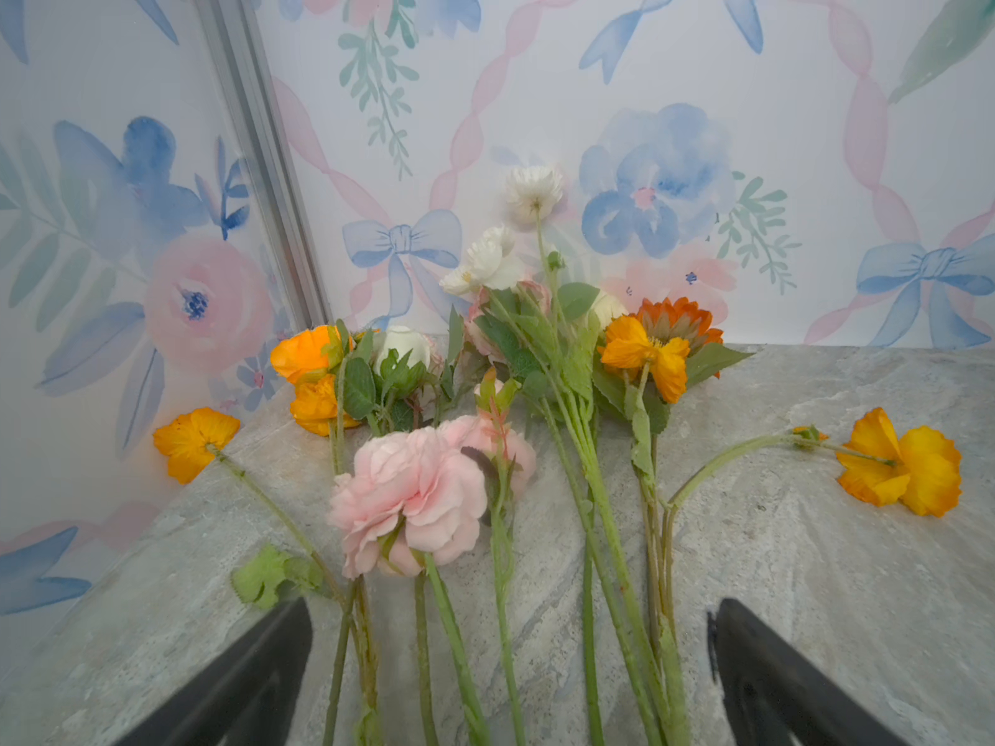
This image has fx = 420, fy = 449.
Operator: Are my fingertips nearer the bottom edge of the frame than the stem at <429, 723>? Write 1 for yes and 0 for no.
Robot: 0
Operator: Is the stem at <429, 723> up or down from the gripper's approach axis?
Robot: down
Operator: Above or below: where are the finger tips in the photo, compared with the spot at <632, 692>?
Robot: above
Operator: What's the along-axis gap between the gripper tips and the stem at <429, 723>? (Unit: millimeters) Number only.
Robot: 40
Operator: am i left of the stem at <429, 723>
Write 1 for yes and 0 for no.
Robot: 0
